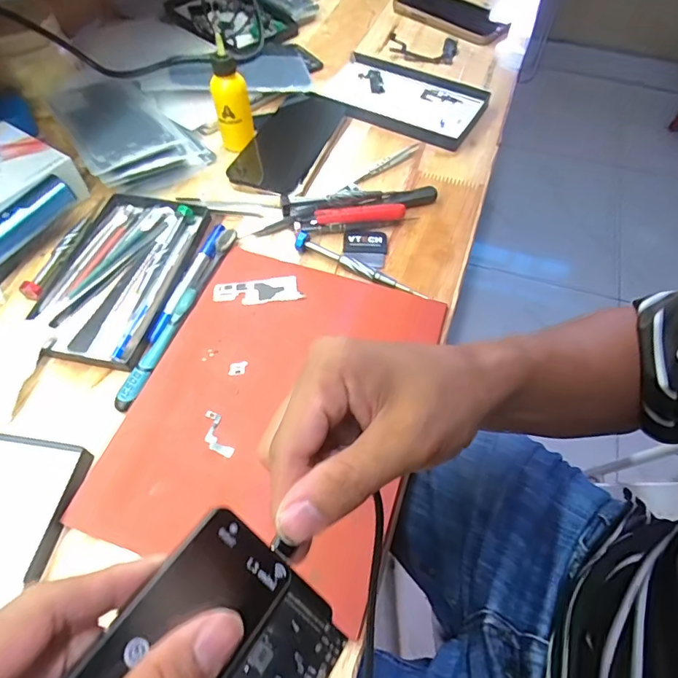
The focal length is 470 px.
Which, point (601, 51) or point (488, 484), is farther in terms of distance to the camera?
point (601, 51)

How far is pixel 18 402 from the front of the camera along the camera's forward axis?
1.102 ft

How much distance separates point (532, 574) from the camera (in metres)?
0.426

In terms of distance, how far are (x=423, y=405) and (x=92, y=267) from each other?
333 millimetres

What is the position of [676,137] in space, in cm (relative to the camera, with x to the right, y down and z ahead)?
(100.3, -60.0, 139.8)

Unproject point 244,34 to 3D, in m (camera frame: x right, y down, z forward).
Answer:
(-0.123, -0.395, 0.610)

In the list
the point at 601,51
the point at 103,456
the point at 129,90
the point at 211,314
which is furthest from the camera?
the point at 601,51

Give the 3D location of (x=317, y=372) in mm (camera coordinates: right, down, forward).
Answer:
(-9, 14, 199)

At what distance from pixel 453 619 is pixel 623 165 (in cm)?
149.5

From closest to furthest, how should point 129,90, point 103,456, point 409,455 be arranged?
point 409,455, point 103,456, point 129,90

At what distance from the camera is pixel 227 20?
62.3cm

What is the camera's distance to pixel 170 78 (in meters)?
0.506

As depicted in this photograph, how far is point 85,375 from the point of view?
0.356 meters

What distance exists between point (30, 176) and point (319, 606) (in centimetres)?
42.5

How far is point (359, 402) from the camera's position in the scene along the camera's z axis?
201mm

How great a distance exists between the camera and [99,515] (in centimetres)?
29.7

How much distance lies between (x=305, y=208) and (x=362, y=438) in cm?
28.9

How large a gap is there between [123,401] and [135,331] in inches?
2.40

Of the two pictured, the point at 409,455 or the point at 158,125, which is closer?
the point at 409,455

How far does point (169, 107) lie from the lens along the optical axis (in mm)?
512

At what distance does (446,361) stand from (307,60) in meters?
0.509

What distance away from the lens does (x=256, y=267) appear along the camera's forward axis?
0.404m

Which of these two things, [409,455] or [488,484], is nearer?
[409,455]
